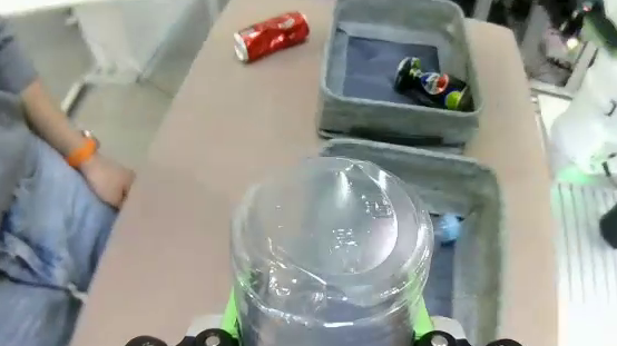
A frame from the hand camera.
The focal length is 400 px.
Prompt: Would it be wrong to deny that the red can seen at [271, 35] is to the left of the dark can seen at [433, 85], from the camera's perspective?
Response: yes

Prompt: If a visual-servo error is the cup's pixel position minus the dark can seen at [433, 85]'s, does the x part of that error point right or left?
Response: left

